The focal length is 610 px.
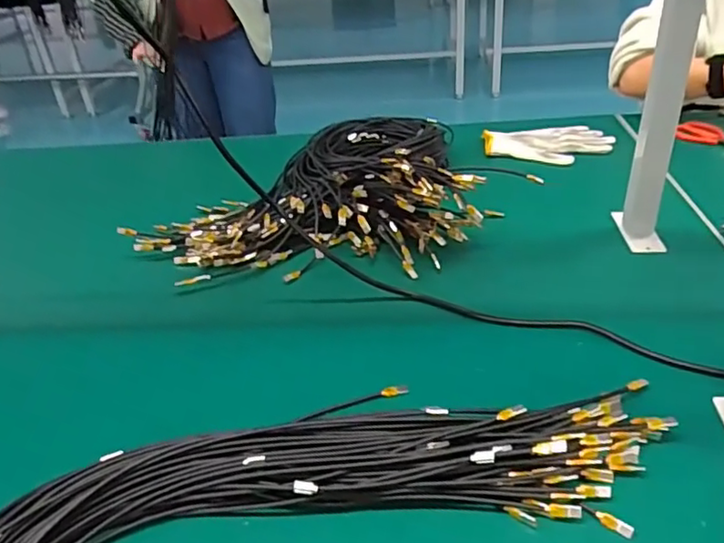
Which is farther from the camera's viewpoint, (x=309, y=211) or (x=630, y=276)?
(x=309, y=211)

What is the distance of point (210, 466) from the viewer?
46.2cm

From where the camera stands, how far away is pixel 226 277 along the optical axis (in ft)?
2.45

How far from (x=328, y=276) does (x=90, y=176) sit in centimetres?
80.7

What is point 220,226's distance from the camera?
32.56 inches

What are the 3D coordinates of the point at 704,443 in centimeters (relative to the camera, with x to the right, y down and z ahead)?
(26.6, 13.3, 47.1)

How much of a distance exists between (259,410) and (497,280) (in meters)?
0.36

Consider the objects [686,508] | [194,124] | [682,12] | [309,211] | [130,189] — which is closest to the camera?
[686,508]

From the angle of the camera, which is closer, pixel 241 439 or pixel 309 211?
pixel 241 439

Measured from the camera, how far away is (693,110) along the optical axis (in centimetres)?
113.5

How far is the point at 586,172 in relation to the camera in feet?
2.97

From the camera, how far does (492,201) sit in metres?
0.84

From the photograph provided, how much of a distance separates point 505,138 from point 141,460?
2.514 ft

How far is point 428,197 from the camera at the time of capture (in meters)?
0.71

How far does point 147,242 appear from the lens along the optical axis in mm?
806

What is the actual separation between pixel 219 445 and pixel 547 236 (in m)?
0.48

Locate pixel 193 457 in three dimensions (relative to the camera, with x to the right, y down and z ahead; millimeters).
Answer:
(-128, 141, 466)

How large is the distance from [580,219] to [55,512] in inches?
25.80

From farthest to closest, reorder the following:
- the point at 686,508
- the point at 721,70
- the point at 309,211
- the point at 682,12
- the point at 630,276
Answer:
the point at 721,70
the point at 309,211
the point at 630,276
the point at 682,12
the point at 686,508

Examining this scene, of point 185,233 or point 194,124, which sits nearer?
point 185,233

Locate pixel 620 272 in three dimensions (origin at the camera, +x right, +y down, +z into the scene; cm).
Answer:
(29.4, 0.2, 69.0)

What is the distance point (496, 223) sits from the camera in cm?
79.3

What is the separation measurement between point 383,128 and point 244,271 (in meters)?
0.40
